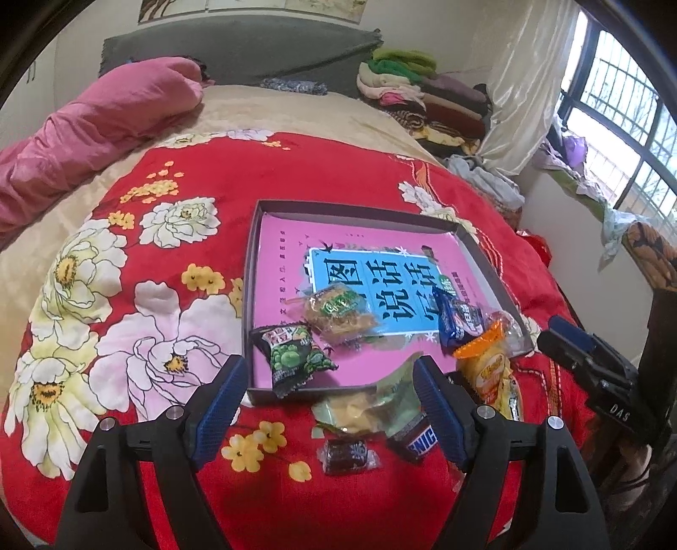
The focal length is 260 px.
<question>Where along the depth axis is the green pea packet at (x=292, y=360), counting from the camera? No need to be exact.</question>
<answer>roughly 17cm</answer>
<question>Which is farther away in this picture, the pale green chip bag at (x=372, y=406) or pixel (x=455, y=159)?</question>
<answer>pixel (x=455, y=159)</answer>
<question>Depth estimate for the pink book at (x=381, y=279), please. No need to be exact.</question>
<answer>roughly 29cm</answer>
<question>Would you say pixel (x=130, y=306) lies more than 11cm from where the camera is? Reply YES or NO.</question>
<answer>YES</answer>
